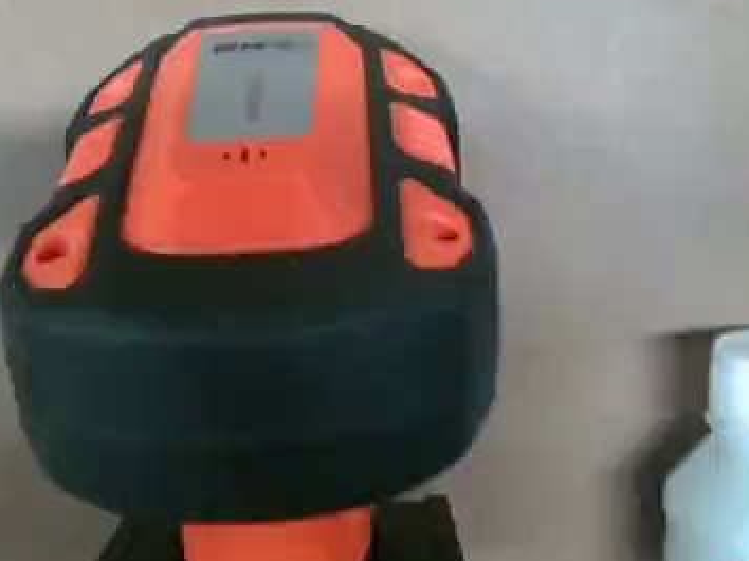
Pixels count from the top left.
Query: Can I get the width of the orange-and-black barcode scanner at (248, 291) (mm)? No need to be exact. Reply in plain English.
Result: In reality, the orange-and-black barcode scanner at (248, 291) is 50mm wide.
